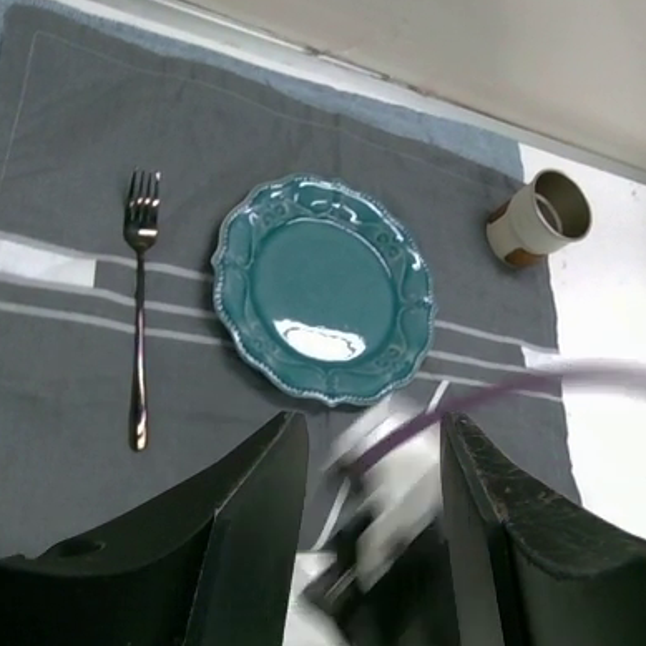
which closer to hand, the placemat near x=27, y=464 or the teal plate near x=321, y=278 ... the placemat
the fork approach-axis distance ahead of gripper ... 31.3 centimetres
sideways move to the fork ... 18.5 centimetres left
